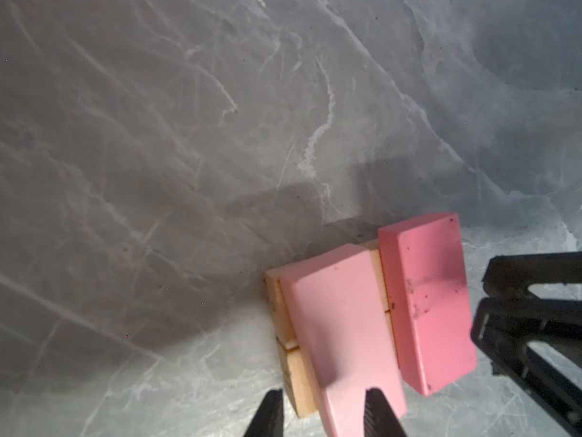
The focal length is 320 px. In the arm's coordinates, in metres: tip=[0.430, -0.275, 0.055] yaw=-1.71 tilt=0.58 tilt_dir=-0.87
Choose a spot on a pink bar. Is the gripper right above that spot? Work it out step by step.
Pink bar: pixel (328, 284)
Where the gripper would land: (296, 375)
Error right in the image: about 0.005 m
Error up in the image: about 0.033 m
Image right, in the arm's axes = (cos(yaw), sin(yaw)) = (cos(-1.71), sin(-1.71)) = (-0.139, -0.990)
Image up, in the arm's axes = (-sin(yaw), cos(yaw)) = (0.990, -0.139)
Move = error right * image right + error up * image up = 0.005 * (-0.139, -0.990) + 0.033 * (0.990, -0.139) = (0.032, -0.010) m
Target = tip + move = (0.430, -0.275) + (0.032, -0.010) = (0.462, -0.285) m
Distance to move = sqrt(0.032^2 + (-0.010)^2) = 0.034 m
Lined up (within 0.02 m)? 0.034 >= 0.02, so no
